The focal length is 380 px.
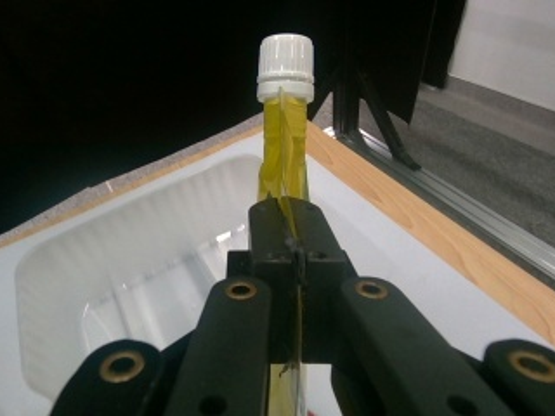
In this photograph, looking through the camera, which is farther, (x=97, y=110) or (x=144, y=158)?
(x=144, y=158)

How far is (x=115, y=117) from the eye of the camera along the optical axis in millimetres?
1195

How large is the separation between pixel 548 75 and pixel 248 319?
1.73 metres

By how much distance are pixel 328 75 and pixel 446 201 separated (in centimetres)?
64.0

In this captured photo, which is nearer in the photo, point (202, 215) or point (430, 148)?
point (202, 215)

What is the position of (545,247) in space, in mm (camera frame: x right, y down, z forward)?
(755, 110, 1121)

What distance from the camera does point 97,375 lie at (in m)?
0.05

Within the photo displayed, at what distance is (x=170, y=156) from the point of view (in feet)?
4.66

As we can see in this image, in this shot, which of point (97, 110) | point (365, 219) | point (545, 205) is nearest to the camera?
point (365, 219)

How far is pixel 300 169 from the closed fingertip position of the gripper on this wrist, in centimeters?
2.1

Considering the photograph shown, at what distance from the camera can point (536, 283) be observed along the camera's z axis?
1.209ft

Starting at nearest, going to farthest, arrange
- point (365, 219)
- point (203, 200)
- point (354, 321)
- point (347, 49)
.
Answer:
point (354, 321) → point (203, 200) → point (365, 219) → point (347, 49)

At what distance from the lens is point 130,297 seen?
1.215ft

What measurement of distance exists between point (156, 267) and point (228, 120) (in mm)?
1151

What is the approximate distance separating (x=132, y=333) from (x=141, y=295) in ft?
0.14

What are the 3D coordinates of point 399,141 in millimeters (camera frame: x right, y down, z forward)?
(451, -249, 1441)

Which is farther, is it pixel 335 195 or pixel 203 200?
pixel 335 195

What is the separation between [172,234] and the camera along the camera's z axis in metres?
0.38

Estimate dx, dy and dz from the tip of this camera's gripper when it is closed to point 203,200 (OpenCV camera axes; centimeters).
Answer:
(-7.5, -1.4, 26.4)

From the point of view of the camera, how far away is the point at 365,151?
5.072ft

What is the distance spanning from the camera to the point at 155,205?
35.1 centimetres

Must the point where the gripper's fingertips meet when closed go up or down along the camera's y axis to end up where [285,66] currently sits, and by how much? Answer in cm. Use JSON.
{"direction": "up", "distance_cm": 5.3}

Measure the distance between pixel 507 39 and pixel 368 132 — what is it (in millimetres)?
585

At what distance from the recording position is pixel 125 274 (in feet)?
1.22

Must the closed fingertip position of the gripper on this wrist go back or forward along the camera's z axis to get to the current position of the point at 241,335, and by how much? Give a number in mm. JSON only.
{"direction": "back", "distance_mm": 54}

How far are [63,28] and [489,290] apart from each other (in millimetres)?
1140

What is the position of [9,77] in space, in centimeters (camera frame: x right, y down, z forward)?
(-72.6, -35.6, 96.1)
